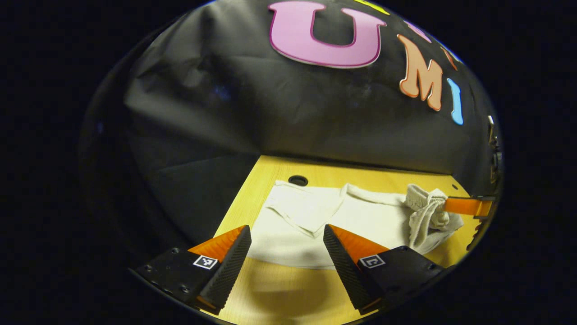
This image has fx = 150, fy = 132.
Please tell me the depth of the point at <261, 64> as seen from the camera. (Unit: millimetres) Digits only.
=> 263
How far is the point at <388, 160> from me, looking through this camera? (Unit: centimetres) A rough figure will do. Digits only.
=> 43
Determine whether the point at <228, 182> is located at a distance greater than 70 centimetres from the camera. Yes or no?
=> no
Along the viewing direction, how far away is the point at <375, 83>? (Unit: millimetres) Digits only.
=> 276
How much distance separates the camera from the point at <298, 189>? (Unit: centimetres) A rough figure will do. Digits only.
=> 36
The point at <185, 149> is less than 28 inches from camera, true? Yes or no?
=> yes
